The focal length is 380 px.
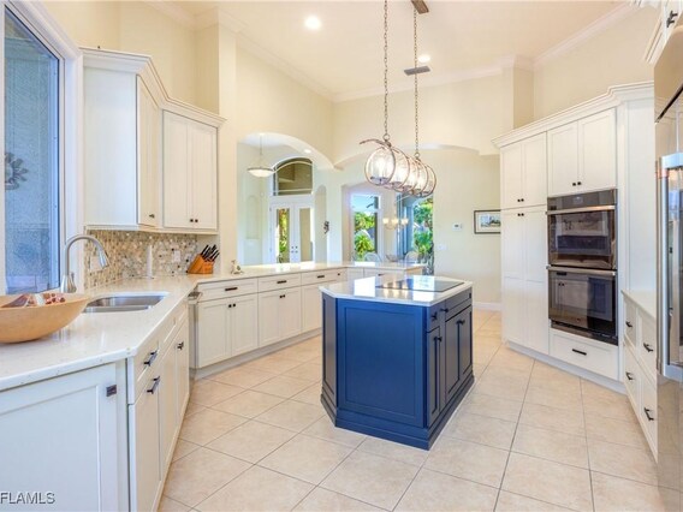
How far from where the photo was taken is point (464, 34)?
428 cm

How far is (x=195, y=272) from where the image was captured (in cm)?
403

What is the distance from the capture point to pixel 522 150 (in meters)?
4.07

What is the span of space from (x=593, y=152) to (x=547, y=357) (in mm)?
2079

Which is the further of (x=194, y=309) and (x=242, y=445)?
(x=194, y=309)

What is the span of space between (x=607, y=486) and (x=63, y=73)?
159 inches

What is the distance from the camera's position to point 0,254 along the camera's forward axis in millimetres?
1881

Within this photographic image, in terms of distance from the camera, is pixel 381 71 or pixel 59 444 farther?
pixel 381 71

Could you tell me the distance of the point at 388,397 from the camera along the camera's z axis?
2.46 m

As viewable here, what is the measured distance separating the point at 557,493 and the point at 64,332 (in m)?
2.40

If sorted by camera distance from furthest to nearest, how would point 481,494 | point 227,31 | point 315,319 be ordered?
point 315,319 > point 227,31 > point 481,494

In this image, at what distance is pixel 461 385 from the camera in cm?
299

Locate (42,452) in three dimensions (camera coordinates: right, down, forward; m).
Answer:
(-0.87, 0.57, 1.14)

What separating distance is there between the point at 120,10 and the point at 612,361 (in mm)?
5370

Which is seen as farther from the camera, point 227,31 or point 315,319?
point 315,319

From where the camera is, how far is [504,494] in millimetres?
1887

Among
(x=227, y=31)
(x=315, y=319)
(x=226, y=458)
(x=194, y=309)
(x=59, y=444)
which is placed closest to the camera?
(x=59, y=444)

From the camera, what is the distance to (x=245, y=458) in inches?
89.0

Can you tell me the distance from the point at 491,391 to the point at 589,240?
1.63 m

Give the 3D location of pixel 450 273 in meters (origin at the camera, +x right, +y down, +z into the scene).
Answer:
(2.13, 0.34, 7.29)

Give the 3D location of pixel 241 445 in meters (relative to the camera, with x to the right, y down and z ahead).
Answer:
(-0.63, 1.19, 2.41)

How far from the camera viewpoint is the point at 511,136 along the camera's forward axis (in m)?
4.19

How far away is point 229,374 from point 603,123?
4130 mm
